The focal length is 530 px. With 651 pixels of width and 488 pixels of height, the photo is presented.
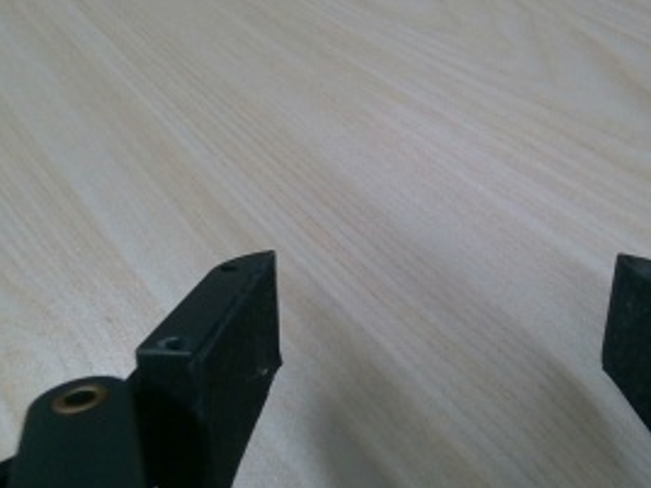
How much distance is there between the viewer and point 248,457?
0.11 metres

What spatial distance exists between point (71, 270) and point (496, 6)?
0.16 metres

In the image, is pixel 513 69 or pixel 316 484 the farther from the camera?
pixel 513 69

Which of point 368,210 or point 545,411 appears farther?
point 368,210

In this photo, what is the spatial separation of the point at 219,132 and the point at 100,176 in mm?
37

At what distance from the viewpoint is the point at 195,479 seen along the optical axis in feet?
0.22

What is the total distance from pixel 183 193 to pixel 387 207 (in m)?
0.06

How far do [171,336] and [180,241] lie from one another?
8.2 cm

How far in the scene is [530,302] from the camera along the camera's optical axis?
0.12m

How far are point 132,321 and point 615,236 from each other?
0.397 feet

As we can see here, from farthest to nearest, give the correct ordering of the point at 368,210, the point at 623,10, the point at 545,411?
the point at 623,10 > the point at 368,210 > the point at 545,411

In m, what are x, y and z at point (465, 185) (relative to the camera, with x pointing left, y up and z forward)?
(-0.038, 0.016, 0.139)

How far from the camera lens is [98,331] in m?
0.14

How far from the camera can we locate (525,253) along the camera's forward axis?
125mm

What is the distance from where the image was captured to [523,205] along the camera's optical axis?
0.434 ft

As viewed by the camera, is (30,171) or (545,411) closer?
(545,411)

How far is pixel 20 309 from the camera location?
0.473ft

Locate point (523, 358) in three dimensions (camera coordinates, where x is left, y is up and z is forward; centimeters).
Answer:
(-4.4, -2.5, 11.2)

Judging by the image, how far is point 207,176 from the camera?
0.16 metres

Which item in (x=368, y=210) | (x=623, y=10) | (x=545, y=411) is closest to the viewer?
(x=545, y=411)

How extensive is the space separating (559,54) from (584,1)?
29 millimetres

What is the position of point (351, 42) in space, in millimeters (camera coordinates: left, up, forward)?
(-9, 68, 179)

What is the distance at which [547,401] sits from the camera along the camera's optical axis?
106 millimetres
